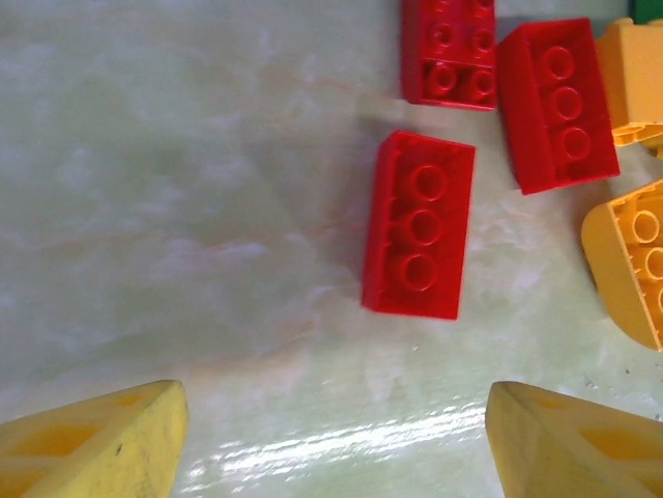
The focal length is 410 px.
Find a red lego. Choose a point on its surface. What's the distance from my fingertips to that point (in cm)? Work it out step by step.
Where the fingertips would meet: pixel (336, 376), depth ≈ 9.5 cm
Red lego: pixel (416, 224), depth ≈ 14.7 cm
Forward = object depth − fingertip depth = 14.7 − 9.5 = 5.2 cm
Right of the fingertips ≈ 3.0 cm
Down from the fingertips ≈ -3.8 cm
Distance = √(forward² + right² + down²) = √(5.2² + 3.0² + (-3.8)²) = 7.1 cm
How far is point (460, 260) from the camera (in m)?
0.147
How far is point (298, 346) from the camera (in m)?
0.155
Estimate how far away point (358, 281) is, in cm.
16.1
